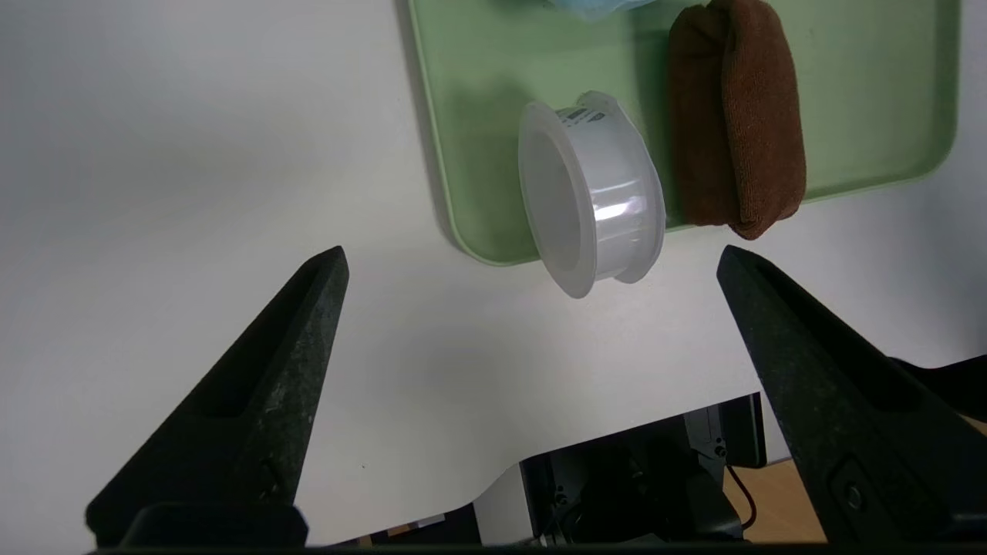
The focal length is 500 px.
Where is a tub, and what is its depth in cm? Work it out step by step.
Position in the image: (590, 203)
Edges: (568, 107), (615, 279)
Apparent size = sqrt((615 - 568)^2 + (279 - 107)^2) = 178 px
Real size ≈ 8.8 cm
Depth = focal length * real size / apparent size = 500 * 8.8 / 178 = 24.7 cm
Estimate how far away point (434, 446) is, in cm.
34.2
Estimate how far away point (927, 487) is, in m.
0.063
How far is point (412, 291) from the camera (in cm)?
32.2
